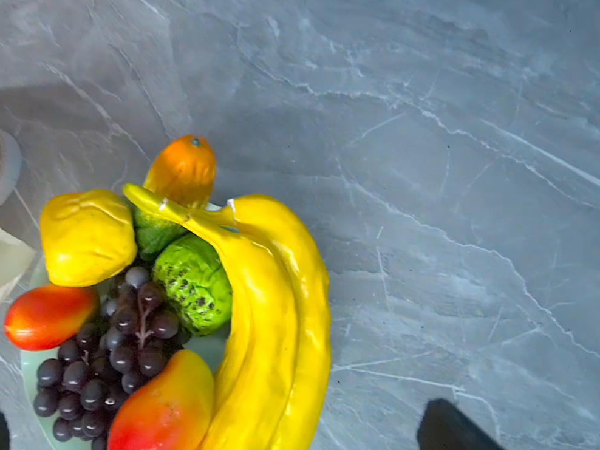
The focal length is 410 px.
pixel (192,299) z-depth: 29.3 centimetres
foreground pick, pixel (325,15) vs pixel (181,177): pixel (181,177)
measured depth of pixel (493,117): 39.3 centimetres
depth at pixel (299,316): 27.0 centimetres
viewer distance to pixel (469,163): 38.9 centimetres
pixel (366,288) z distance from camera: 37.8 centimetres
true distance pixel (366,288) to pixel (325,15): 25.3 centimetres
